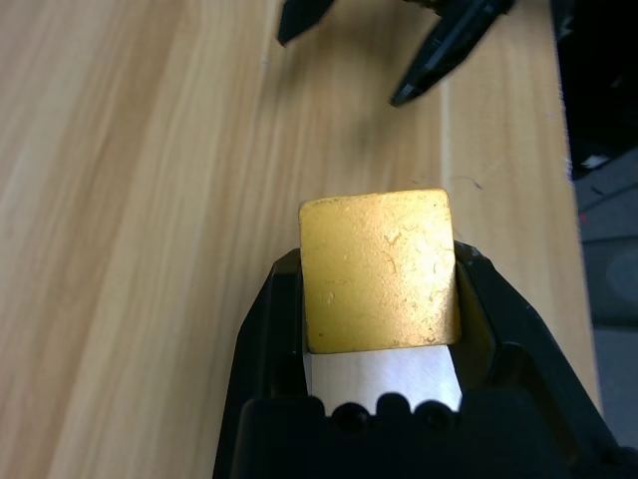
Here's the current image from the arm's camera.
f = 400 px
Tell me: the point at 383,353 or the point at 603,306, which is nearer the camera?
point at 383,353
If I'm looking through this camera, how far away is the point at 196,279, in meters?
0.248
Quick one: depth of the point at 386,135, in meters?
0.282
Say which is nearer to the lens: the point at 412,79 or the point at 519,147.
point at 412,79
